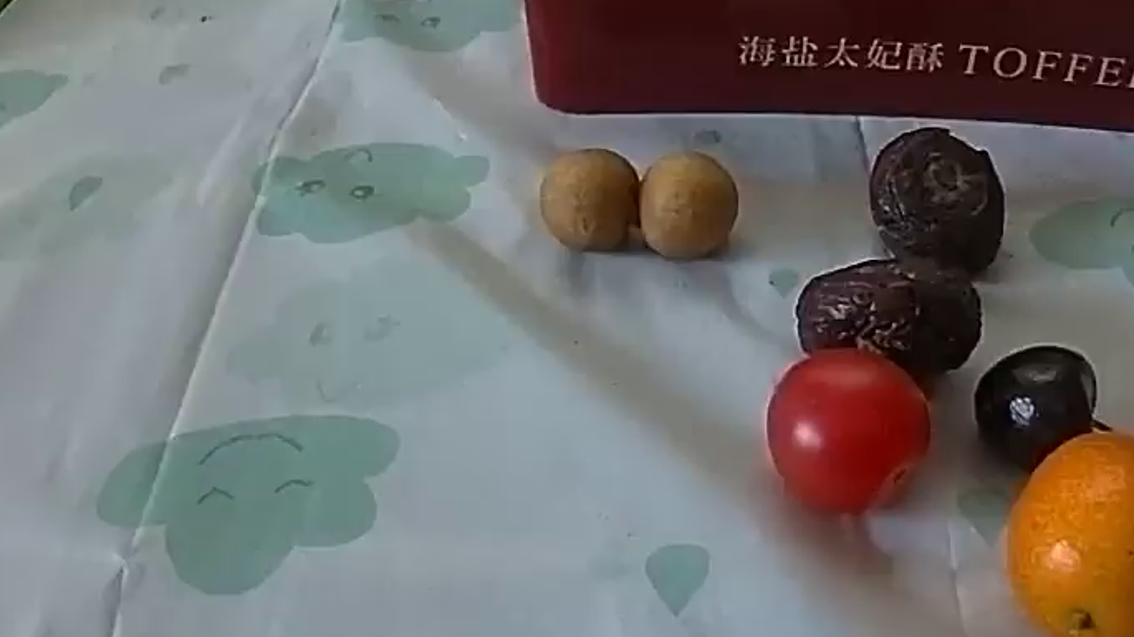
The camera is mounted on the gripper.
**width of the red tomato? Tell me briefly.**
Maybe 30 mm.

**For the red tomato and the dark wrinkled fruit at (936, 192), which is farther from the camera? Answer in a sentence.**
The more distant is the dark wrinkled fruit.

